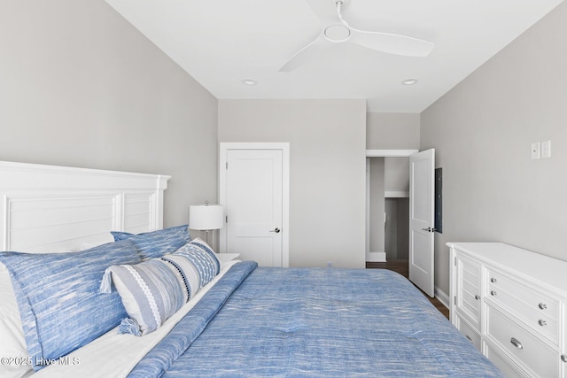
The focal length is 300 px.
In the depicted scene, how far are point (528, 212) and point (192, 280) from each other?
7.75ft

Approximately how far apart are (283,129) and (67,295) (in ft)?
10.5

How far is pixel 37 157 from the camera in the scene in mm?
1446

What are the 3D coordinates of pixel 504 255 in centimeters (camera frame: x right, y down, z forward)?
(152, 46, 205)

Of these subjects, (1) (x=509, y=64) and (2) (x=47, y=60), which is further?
(1) (x=509, y=64)

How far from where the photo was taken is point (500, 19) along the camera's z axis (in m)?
2.04

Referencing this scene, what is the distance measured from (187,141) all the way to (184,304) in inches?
78.0

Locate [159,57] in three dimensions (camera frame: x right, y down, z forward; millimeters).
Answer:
(-1059, -1115, 2527)

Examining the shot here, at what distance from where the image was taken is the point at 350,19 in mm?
2033

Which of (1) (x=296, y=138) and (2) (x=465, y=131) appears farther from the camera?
(1) (x=296, y=138)

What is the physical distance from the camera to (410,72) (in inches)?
116

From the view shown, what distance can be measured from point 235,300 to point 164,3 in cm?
191

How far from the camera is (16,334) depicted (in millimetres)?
957

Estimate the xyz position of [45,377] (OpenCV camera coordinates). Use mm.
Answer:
(-695, 552, 869)

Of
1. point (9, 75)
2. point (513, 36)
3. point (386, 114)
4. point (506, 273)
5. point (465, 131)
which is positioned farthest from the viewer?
point (386, 114)

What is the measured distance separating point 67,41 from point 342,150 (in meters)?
2.98

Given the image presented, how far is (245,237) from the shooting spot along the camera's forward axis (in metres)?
3.96

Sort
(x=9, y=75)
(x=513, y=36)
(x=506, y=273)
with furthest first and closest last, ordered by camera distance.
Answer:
1. (x=513, y=36)
2. (x=506, y=273)
3. (x=9, y=75)

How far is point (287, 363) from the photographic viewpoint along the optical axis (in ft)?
3.49

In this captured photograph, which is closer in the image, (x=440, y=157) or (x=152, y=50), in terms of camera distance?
(x=152, y=50)

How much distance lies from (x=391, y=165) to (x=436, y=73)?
2990mm

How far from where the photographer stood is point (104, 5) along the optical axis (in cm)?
188

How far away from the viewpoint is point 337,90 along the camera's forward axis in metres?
3.54
